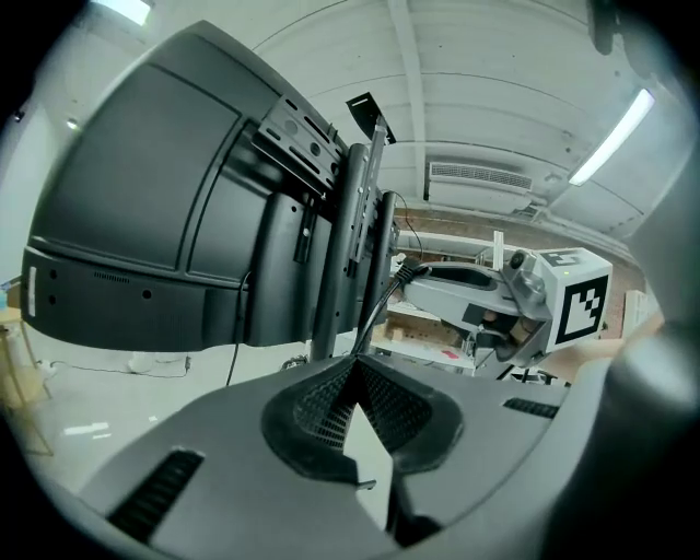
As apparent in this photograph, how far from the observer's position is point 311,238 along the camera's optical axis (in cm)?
36.9

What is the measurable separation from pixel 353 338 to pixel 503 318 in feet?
6.205

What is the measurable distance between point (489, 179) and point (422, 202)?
1009 mm

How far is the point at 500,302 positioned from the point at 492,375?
0.301ft

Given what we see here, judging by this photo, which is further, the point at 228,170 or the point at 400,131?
the point at 400,131

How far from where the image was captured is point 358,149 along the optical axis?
1.118 ft

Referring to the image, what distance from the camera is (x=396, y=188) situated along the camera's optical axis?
245.6 cm

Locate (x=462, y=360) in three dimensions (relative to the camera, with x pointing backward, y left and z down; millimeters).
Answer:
(-1504, -1130, 875)

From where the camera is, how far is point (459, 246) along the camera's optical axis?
178.0cm

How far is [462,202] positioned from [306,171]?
8.303 feet

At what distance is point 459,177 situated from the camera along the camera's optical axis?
1.588m

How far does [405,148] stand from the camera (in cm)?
161.2

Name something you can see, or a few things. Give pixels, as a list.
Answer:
- thin black cable (376, 312)

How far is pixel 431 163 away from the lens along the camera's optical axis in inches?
63.27

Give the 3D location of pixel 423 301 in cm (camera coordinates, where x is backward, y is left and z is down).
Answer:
(-13.9, -5.9, 2.0)

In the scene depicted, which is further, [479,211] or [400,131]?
[479,211]

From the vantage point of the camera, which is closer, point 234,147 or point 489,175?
point 234,147

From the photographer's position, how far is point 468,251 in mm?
1883
